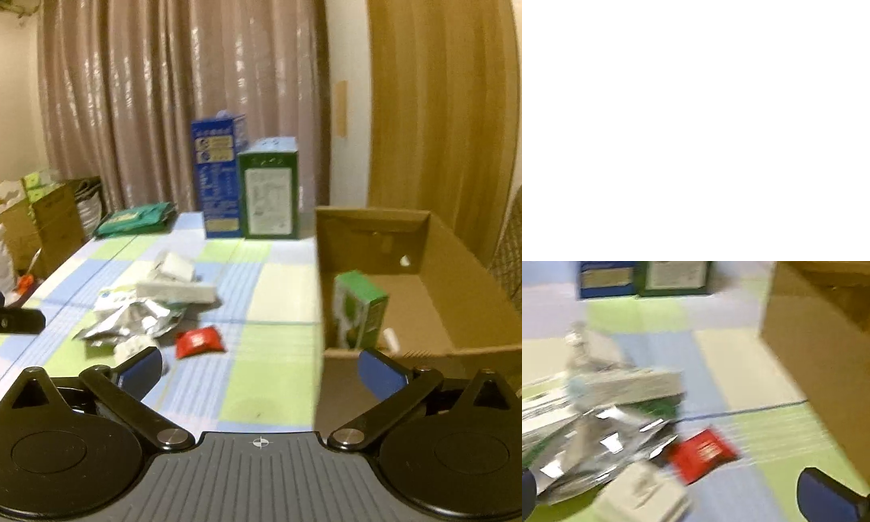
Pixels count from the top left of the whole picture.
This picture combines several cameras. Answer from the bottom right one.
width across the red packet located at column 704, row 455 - 3.9 centimeters
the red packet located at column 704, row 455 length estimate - 5.9 centimeters
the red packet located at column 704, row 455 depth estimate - 37.9 centimeters
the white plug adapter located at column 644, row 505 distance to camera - 31.3 centimeters
